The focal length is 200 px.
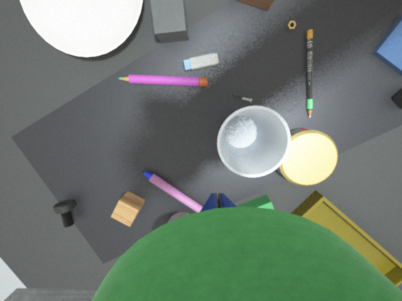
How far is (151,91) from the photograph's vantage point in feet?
1.04

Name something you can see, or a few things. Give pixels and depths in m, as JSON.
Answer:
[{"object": "bolt", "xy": [241, 98], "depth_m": 0.309}, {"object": "block", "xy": [127, 208], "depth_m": 0.325}, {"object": "cup", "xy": [254, 141], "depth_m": 0.322}, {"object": "plug", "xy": [202, 62], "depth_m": 0.292}, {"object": "marker", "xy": [173, 191], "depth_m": 0.338}, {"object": "can", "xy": [309, 157], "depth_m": 0.295}]

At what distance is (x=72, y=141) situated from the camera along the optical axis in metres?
0.34

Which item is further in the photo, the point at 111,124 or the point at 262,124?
the point at 111,124

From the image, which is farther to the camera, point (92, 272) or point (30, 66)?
point (92, 272)

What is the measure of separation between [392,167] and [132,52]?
44.9 centimetres

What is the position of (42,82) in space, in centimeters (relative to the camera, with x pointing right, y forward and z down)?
(-25.1, 32.3, -10.8)

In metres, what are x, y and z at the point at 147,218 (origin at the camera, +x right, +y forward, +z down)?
(-0.096, 0.366, 0.121)

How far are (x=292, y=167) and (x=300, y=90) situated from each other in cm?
11.8

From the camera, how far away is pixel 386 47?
28.2cm

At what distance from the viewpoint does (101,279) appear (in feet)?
1.32

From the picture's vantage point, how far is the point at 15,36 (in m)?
0.31

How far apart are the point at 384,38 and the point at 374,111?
0.334 feet

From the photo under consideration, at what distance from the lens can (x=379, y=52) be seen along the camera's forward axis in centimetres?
28.4

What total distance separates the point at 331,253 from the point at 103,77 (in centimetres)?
35.7

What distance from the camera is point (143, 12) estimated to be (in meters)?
0.29

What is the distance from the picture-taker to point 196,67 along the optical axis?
0.967 ft

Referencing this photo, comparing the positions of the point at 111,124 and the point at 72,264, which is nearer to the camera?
the point at 111,124
